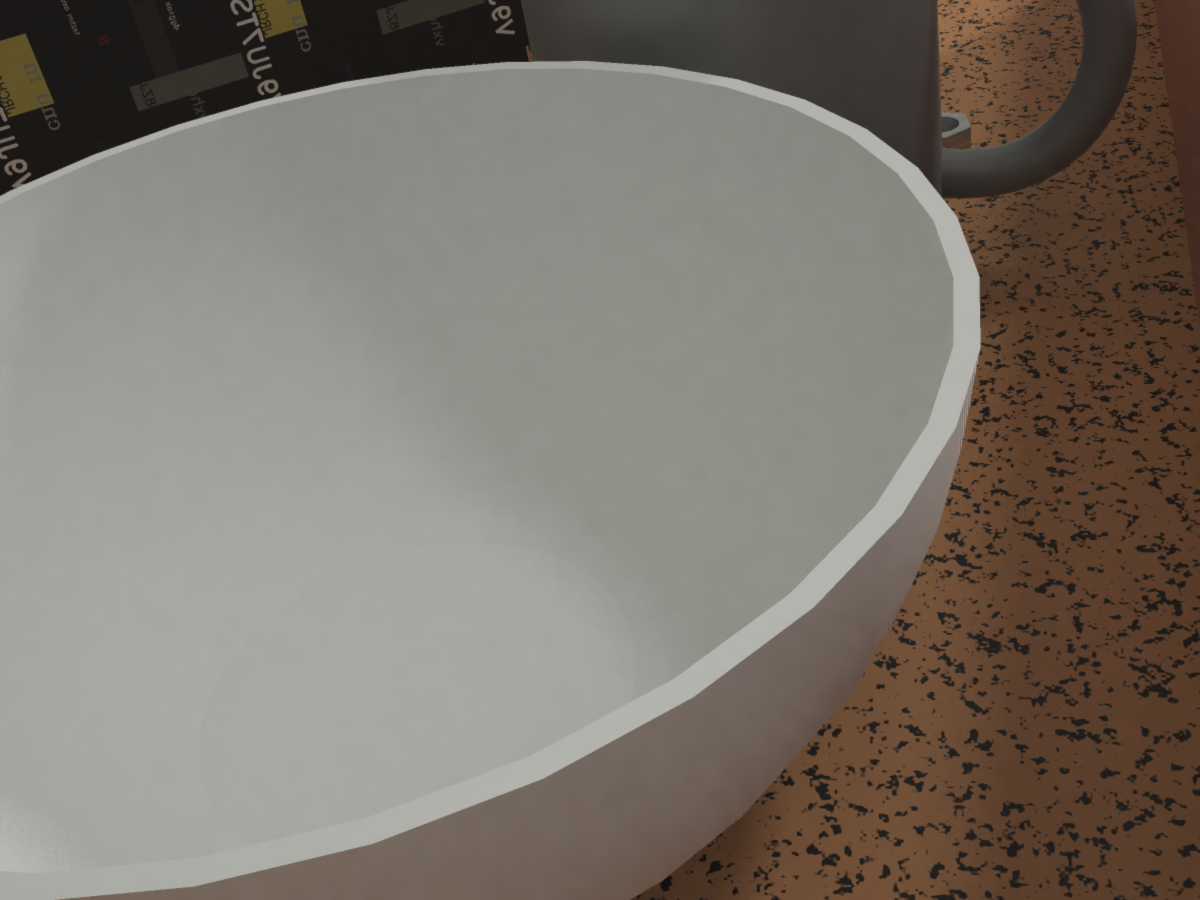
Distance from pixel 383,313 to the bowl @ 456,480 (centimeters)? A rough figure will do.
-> 3 cm.
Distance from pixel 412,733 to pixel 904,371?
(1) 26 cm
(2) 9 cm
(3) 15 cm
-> (2)
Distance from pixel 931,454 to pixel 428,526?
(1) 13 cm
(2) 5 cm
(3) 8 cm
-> (1)
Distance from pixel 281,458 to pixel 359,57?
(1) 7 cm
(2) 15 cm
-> (2)
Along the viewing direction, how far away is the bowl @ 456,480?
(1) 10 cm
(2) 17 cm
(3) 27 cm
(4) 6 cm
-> (3)
